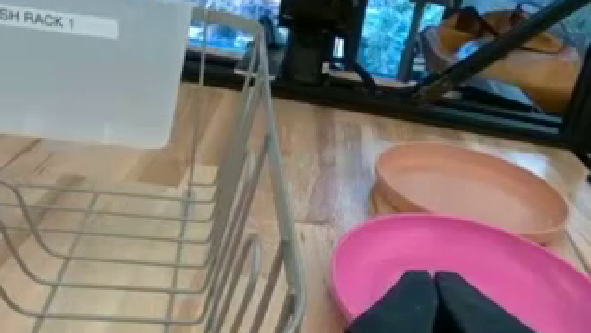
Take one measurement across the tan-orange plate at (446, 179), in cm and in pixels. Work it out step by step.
Physical span ≈ 18.2 cm
Edges: (375, 167), (568, 209)
Span in pixels = √((568 - 375)² + (209 - 167)²) = 198 px
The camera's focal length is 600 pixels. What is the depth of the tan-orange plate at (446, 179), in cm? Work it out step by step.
Distance from the camera = focal length × physical span / span in pixels = 600 × 18.2 / 198 = 55.2 cm
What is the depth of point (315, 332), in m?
0.357
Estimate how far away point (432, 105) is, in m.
0.786
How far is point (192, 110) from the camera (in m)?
0.637
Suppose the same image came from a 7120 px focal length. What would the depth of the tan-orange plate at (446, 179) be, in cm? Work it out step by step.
Distance from the camera = focal length × physical span / span in pixels = 7120 × 18.2 / 198 = 654.5 cm
